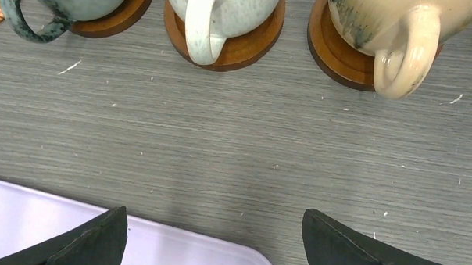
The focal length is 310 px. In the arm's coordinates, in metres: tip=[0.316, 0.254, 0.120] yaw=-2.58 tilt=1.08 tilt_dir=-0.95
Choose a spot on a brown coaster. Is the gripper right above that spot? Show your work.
Brown coaster: pixel (241, 50)
Going straight down, the gripper lands at: (230, 226)
Offset right in the image ≈ 0.012 m
Offset up in the image ≈ 0.148 m
Image right, in the arm's axes = (cos(yaw), sin(yaw)) = (cos(-2.58), sin(-2.58)) = (-0.846, -0.533)
Image up, in the arm's axes = (-sin(yaw), cos(yaw)) = (0.533, -0.846)
Move = offset right × image right + offset up × image up = 0.012 × (-0.846, -0.533) + 0.148 × (0.533, -0.846) = (0.069, -0.132) m
New position = tip + move = (0.316, 0.254) + (0.069, -0.132) = (0.385, 0.122) m
Length of the move = √(0.069² + (-0.132)²) = 0.149 m
Lined up (within 0.02 m)? 0.149 ≥ 0.02, so no
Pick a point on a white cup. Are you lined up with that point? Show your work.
White cup: pixel (240, 14)
Going straight down, the gripper lands at: (230, 226)
Offset right in the image ≈ 0.014 m
Offset up in the image ≈ 0.147 m
Image right, in the arm's axes = (cos(yaw), sin(yaw)) = (cos(-2.58), sin(-2.58)) = (-0.846, -0.533)
Image up, in the arm's axes = (-sin(yaw), cos(yaw)) = (0.533, -0.846)
Move = offset right × image right + offset up × image up = 0.014 × (-0.846, -0.533) + 0.147 × (0.533, -0.846) = (0.067, -0.132) m
New position = tip + move = (0.316, 0.254) + (0.067, -0.132) = (0.383, 0.122) m
Length of the move = √(0.067² + (-0.132)²) = 0.148 m
Lined up (within 0.02 m)? 0.148 ≥ 0.02, so no
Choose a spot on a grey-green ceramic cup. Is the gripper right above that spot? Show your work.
Grey-green ceramic cup: pixel (73, 5)
Going straight down, the gripper lands at: (230, 226)
Offset right in the image ≈ -0.119 m
Offset up in the image ≈ 0.173 m
Image right, in the arm's axes = (cos(yaw), sin(yaw)) = (cos(-2.58), sin(-2.58)) = (-0.846, -0.533)
Image up, in the arm's axes = (-sin(yaw), cos(yaw)) = (0.533, -0.846)
Move = offset right × image right + offset up × image up = -0.119 × (-0.846, -0.533) + 0.173 × (0.533, -0.846) = (0.193, -0.083) m
New position = tip + move = (0.316, 0.254) + (0.193, -0.083) = (0.509, 0.171) m
Length of the move = √(0.193² + (-0.083)²) = 0.210 m
Lined up (within 0.02 m)? 0.210 ≥ 0.02, so no
